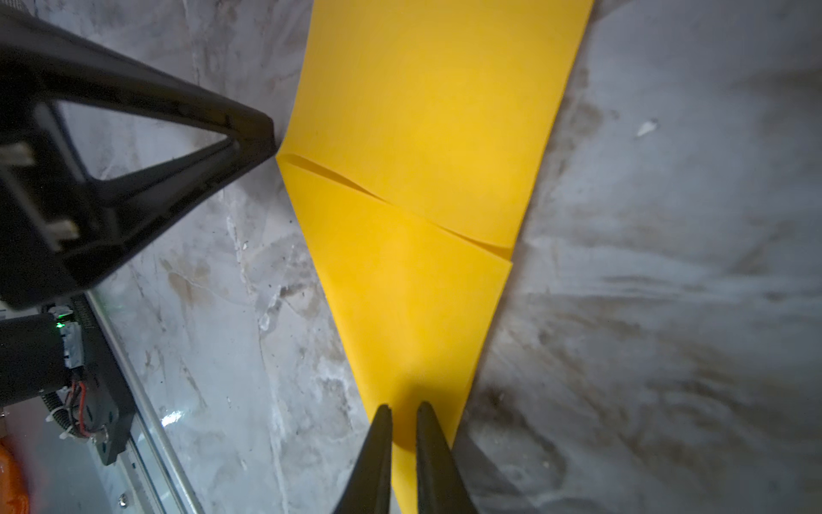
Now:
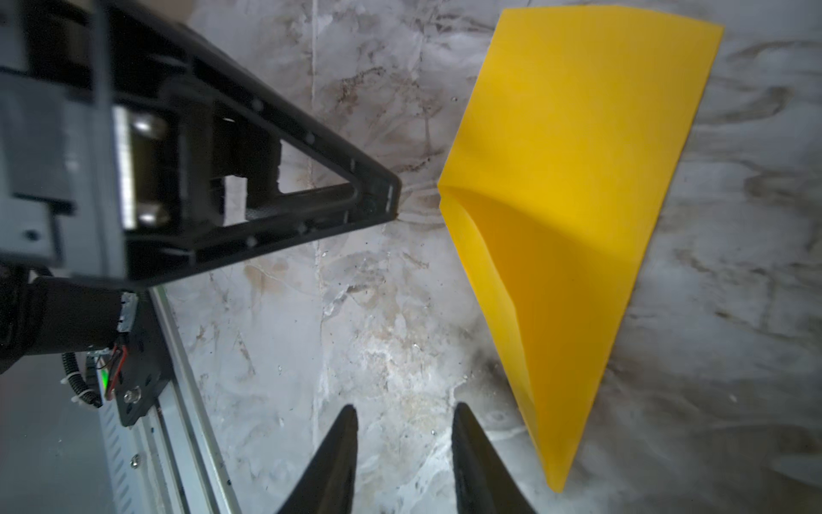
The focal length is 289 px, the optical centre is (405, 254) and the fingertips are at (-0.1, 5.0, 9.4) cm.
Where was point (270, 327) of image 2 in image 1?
[209, 350]
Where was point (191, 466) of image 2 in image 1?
[174, 506]
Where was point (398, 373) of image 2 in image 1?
[362, 407]
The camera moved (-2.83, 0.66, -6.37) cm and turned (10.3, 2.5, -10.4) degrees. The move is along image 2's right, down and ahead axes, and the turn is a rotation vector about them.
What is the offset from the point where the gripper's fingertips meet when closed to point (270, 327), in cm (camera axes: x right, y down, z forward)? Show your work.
Match in image 1: (209, 350)
Lens distortion: small
Without the rotation = (209, 350) rotated by (-10.3, -2.5, 10.4) degrees = (154, 373)
Shift in x = 154 − 270 = -116 px
Pixels from centre = 154 − 405 = -251 px
Depth = (focal length × move right − pixels from centre × move ahead) / shift = (289 × (-2.83) − (-251) × (-6.37)) / (-116) = (-817.87 − 1598.87) / (-116) = -2416.74 / (-116) = 20.8 cm
Right of the camera ≈ -9.8 cm
Down from the camera ≈ 5.0 cm
Offset = (right, down, depth) − fingertips = (-9.8, 5.0, 20.8) − (-0.1, 5.0, 9.4) = (-9.7, 0.0, 11.4) cm
Is that point where the fingertips would close? no
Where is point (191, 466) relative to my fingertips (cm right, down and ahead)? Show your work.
Match in image 1: (174, 506)
Lens distortion: small
Without the rotation = (174, 506) rotated by (-10.3, -2.5, 10.4) degrees = (46, 567)
Shift in x = 46 − 191 = -145 px
Pixels from centre = 46 − 405 = -359 px
Depth = (focal length × move right − pixels from centre × move ahead) / shift = (289 × (-2.83) − (-359) × (-6.37)) / (-145) = (-817.87 − 2286.83) / (-145) = -3104.7 / (-145) = 21.4 cm
Right of the camera ≈ -15.9 cm
Down from the camera ≈ 14.8 cm
Offset = (right, down, depth) − fingertips = (-15.9, 14.8, 21.4) − (-0.1, 5.0, 9.4) = (-15.8, 9.8, 12.0) cm
Is that point where the fingertips would close? no
